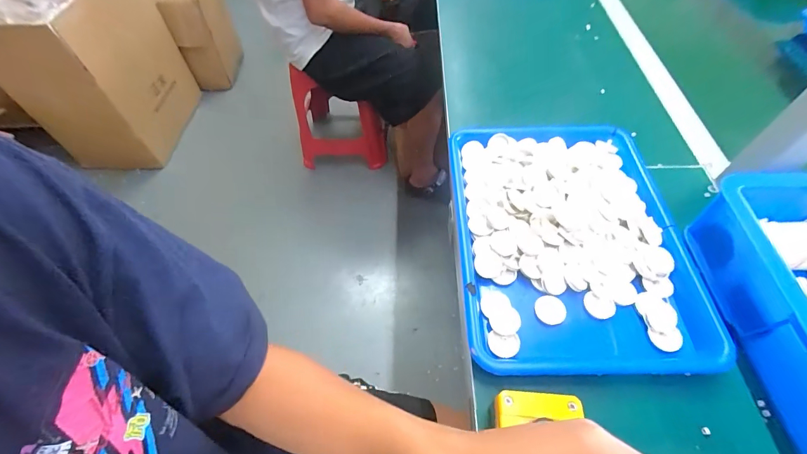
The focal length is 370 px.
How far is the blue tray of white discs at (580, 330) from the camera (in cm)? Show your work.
Edges: (466, 333), (730, 335)
True size ≈ 32.1 cm
Size in the image = √((730 - 466)² + (335 - 333)²) = 264 px
Distance = focal length · true size / size in the image = 370 · 32.1 / 264 = 45.0 cm
